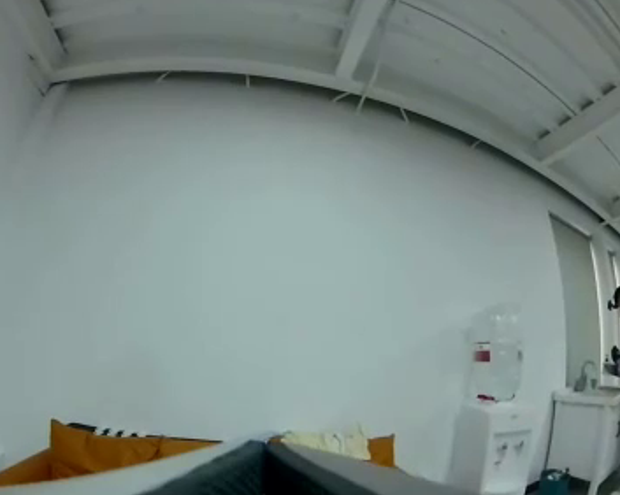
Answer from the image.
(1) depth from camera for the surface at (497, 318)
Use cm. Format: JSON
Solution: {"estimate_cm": 121.0}
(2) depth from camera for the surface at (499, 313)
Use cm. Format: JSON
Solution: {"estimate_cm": 122.2}
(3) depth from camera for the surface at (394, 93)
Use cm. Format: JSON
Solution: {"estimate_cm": 171.7}
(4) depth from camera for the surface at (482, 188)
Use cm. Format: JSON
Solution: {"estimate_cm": 192.7}
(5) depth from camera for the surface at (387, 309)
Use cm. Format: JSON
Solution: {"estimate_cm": 134.9}
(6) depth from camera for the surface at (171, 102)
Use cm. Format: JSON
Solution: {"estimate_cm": 147.9}
